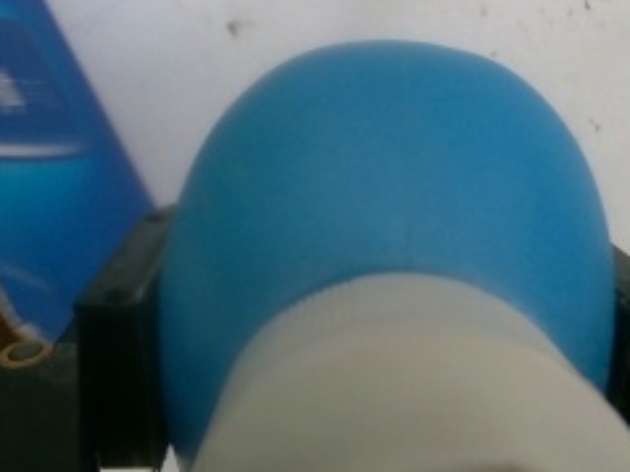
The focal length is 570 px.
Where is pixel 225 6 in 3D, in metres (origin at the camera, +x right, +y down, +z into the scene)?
(-0.047, -0.121, 0.296)

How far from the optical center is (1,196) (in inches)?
7.34

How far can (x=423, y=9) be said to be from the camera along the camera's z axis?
0.298 m

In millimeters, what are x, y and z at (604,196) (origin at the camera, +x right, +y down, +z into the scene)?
(161, -22, 322)

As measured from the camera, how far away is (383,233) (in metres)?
0.070

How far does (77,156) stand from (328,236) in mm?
214

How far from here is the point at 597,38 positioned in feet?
0.990

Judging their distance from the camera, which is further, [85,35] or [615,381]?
[85,35]

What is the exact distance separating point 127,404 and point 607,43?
1.029ft

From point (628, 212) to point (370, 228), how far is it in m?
0.305

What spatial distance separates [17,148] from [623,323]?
0.667ft

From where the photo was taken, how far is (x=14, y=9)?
0.251 m

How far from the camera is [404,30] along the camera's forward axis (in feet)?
0.985

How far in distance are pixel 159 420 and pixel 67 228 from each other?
0.161 meters

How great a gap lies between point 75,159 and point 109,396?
0.646 ft

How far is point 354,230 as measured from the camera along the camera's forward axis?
7.1 cm

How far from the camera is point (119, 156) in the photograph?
0.300 m

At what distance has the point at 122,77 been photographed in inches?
11.98

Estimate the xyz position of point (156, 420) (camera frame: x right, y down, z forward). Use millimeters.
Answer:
(-22, 26, 80)
